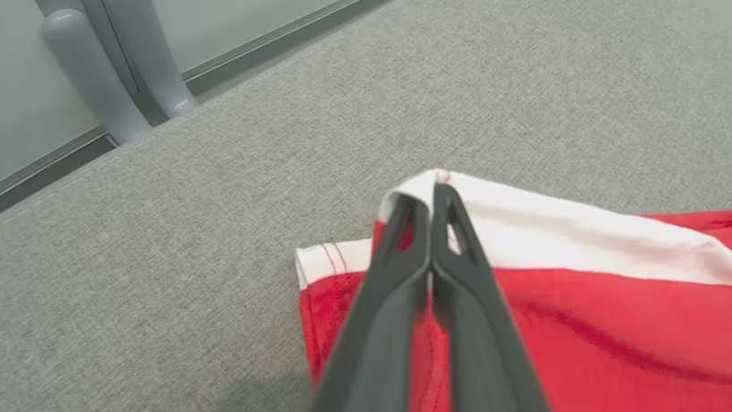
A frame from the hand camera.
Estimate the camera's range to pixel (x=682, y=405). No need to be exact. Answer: 7 inches.
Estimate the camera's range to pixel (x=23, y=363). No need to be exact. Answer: 7 inches.
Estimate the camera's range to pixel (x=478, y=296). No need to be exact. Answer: 3 inches.
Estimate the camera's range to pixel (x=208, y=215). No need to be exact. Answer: 8 inches.
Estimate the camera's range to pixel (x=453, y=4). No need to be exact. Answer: 12 inches.
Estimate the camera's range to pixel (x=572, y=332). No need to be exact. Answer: 7 inches.
